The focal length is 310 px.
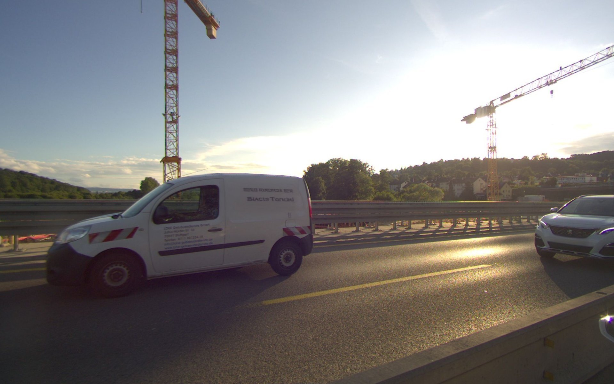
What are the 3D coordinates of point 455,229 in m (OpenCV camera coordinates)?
(6.13, 1.42, 13.18)

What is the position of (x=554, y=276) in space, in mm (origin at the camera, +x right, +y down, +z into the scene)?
(4534, 1463, 5817)

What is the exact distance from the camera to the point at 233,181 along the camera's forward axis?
573 centimetres

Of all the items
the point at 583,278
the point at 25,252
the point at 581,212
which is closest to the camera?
the point at 583,278

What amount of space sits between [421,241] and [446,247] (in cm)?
109

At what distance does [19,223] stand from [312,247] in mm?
6680

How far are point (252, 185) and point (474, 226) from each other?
41.1ft

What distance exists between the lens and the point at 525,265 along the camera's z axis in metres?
6.75

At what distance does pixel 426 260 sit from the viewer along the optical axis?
23.0 feet

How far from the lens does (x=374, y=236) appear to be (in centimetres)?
1086

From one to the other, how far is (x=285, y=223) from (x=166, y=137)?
46401 mm

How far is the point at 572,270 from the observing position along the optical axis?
21.0 ft

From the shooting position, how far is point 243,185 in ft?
18.0

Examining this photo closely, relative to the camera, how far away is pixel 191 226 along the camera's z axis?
497 centimetres

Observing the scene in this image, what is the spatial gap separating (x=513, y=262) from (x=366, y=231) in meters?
5.15

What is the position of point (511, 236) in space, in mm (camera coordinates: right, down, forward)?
(7362, 1465, 11492)

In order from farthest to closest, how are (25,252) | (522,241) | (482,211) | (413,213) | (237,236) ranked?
1. (482,211)
2. (413,213)
3. (522,241)
4. (25,252)
5. (237,236)

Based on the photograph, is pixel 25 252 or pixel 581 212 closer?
pixel 25 252

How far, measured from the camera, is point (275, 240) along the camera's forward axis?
557 cm

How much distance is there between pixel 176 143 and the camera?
46395 mm

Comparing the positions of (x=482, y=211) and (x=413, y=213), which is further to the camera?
(x=482, y=211)

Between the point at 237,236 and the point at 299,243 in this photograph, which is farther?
the point at 299,243

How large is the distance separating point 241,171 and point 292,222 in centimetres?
126
